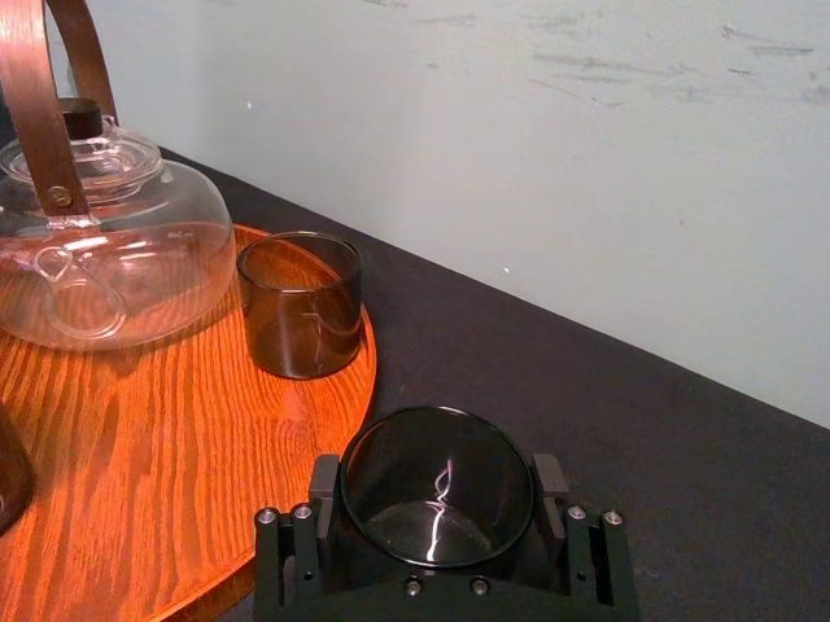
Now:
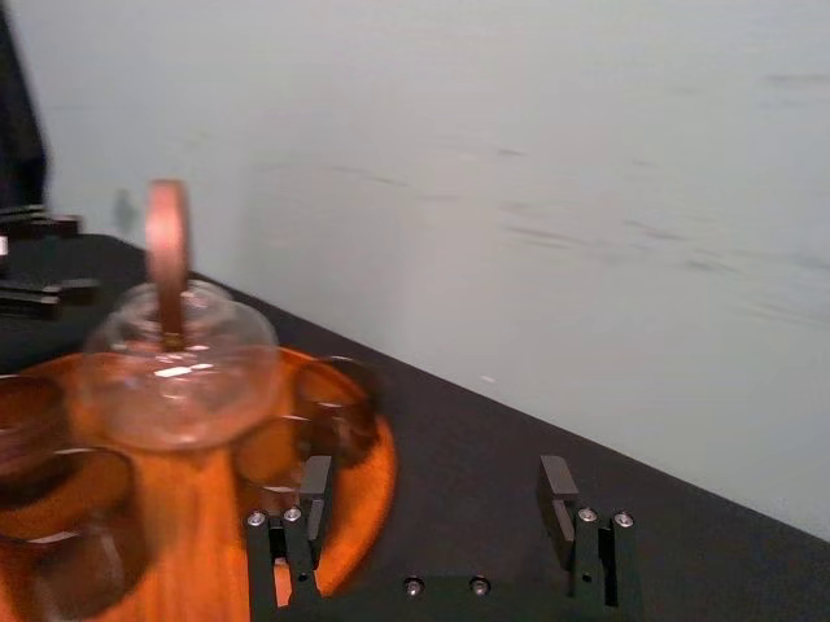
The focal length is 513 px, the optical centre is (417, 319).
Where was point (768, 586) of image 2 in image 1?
out of view
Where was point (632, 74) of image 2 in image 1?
out of view
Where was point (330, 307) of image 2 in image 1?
[315, 186]
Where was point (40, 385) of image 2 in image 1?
out of view
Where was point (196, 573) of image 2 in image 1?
[101, 509]
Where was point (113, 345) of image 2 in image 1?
[0, 210]
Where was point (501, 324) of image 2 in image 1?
[525, 200]
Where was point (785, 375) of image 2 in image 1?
out of view
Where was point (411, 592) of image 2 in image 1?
on the gripper
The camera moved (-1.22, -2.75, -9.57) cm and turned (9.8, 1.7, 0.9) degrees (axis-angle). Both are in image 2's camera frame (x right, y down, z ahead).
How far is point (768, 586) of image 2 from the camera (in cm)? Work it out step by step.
Same point in image 1: out of view, so can't triangulate
Estimated depth ≈ 32.1 cm
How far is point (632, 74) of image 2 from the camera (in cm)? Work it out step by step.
Same point in image 1: out of view, so can't triangulate
Estimated depth ≈ 35.5 cm
